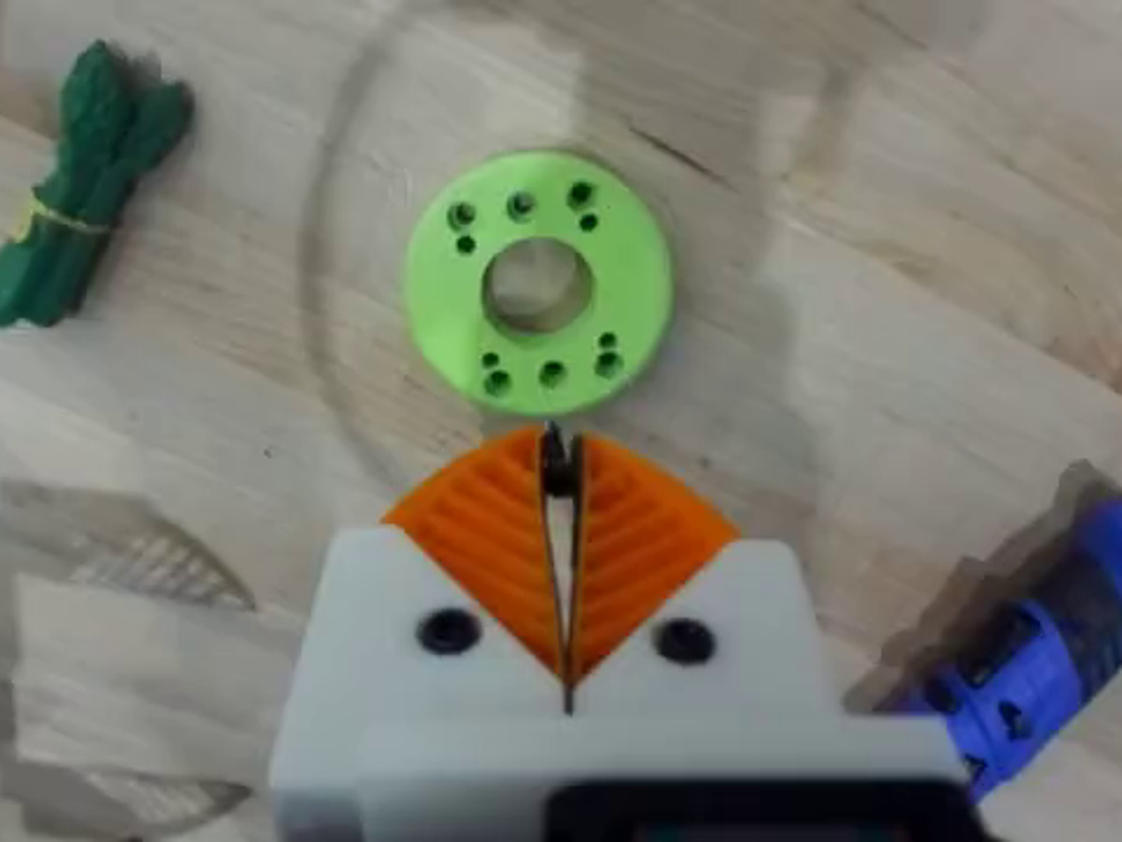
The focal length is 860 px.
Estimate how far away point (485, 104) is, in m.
0.277
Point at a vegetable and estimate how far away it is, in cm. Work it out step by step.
Location: (73, 181)
Endpoints: (4, 325), (151, 62)
Size in pixels = √((151 − 4)² + (325 − 62)²) = 301 px
True size ≈ 9.8 cm
Distance from the camera = focal length × true size / size in pixels = 860 × 9.8 / 301 = 28.0 cm
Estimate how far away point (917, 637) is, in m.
0.352
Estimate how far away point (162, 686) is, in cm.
36.1
